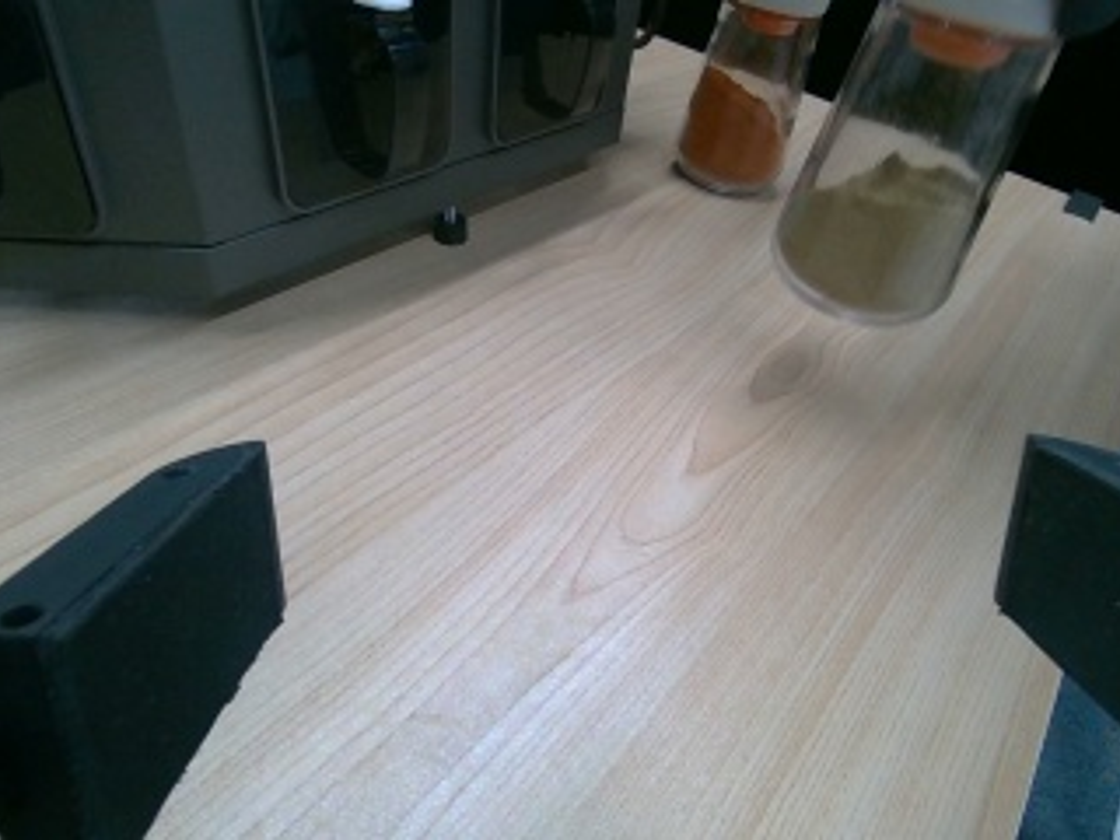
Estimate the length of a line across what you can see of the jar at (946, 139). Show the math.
Physical size: about 6.7 cm
Edge pixels: (844, 78), (1003, 173)
Size in the image = sqrt((1003 - 844)^2 + (173 - 78)^2) = 185 px
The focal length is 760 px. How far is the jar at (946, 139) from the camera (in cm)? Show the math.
Depth = focal length * physical size / size in the image = 760 * 6.7 / 185 = 27.5 cm
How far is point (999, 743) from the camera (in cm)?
23.3
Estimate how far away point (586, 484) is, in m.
0.291
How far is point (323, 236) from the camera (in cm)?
34.3
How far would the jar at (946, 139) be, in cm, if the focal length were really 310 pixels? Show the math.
Depth = focal length * physical size / size in the image = 310 * 6.7 / 185 = 11.2 cm
